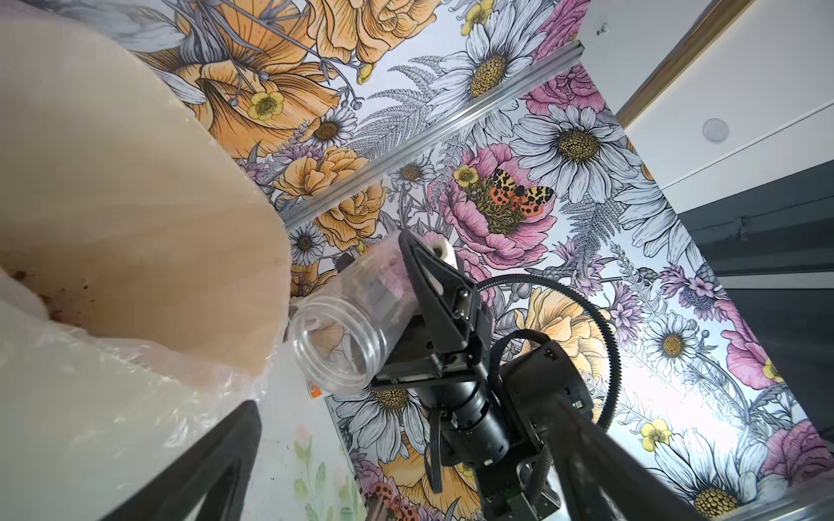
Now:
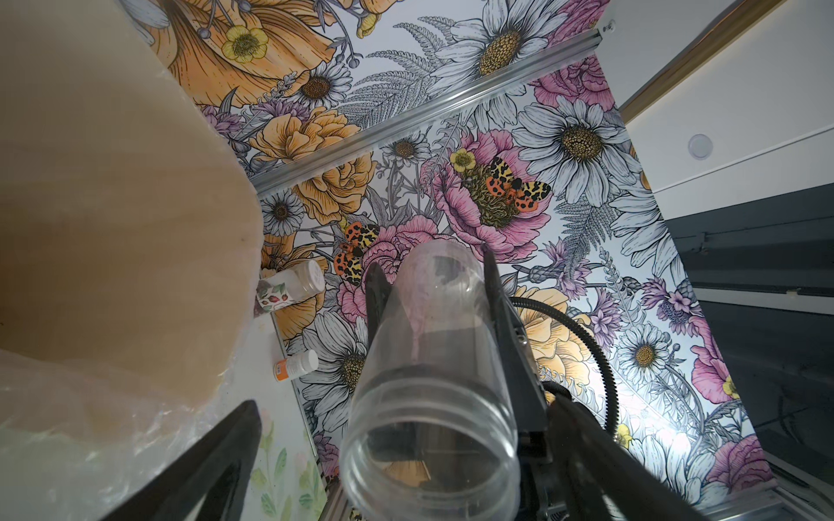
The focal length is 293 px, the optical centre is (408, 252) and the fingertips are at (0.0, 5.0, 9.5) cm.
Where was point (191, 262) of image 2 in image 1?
[237, 282]
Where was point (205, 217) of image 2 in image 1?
[243, 248]
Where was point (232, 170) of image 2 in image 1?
[263, 206]
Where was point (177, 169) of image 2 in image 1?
[223, 211]
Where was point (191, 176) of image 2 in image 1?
[233, 215]
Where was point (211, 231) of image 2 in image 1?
[250, 257]
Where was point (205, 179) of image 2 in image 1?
[244, 216]
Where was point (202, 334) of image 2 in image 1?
[251, 331]
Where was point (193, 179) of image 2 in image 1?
[235, 217]
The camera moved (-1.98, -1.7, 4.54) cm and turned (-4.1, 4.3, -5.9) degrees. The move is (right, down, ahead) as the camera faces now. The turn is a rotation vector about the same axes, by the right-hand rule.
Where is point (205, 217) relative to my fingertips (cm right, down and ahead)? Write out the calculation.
Match in image 1: (243, 248)
Lens distortion: small, but non-square pixels can throw off triangulation
Estimated depth ≈ 24.0 cm
Right of the camera ≈ -16.6 cm
Down from the camera ≈ -2.6 cm
Offset = (right, down, depth) − fingertips = (-16.6, -2.6, 24.0) − (0.0, 5.0, 9.5) = (-16.6, -7.6, 14.5) cm
Is that point where the fingertips would close? no
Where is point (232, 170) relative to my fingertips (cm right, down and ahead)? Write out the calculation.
Match in image 1: (263, 206)
Lens distortion: small
Without the rotation = (263, 206) rotated by (4.1, -4.3, 5.9) degrees = (239, 165)
Parallax in x = 239 − 232 = 7 px, too small to triangulate
Estimated depth ≈ 24.2 cm
Right of the camera ≈ -14.5 cm
Down from the camera ≈ -6.3 cm
Offset = (right, down, depth) − fingertips = (-14.5, -6.3, 24.2) − (0.0, 5.0, 9.5) = (-14.5, -11.3, 14.7) cm
Is that point where the fingertips would close? no
